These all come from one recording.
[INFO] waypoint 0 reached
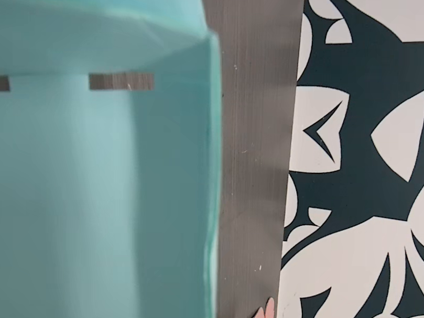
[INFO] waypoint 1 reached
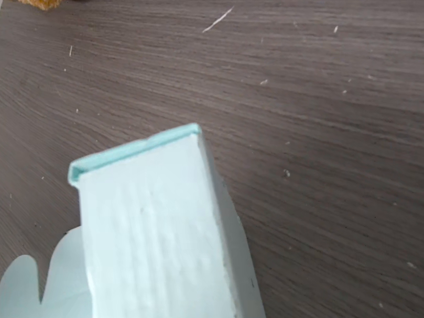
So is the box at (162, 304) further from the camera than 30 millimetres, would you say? Yes.
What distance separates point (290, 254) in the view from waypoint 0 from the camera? Approximately 612 millimetres.
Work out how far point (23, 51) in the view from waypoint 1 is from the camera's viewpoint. Approximately 443 millimetres.
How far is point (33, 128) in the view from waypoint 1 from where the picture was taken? Around 380 millimetres.
